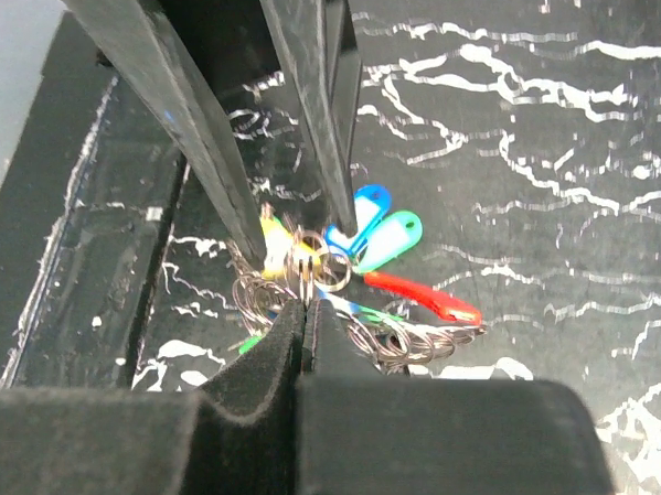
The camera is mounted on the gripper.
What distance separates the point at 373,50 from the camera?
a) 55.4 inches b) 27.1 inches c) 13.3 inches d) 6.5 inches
c

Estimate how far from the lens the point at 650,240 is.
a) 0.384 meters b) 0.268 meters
b

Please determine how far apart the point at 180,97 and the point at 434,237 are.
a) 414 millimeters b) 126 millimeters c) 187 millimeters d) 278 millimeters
c

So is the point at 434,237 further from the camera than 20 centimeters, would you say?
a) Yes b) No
a

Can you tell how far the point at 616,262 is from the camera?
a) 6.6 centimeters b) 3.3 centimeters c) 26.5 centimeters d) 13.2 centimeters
c

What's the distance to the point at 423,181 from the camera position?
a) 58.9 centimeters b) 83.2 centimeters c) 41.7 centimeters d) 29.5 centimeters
d

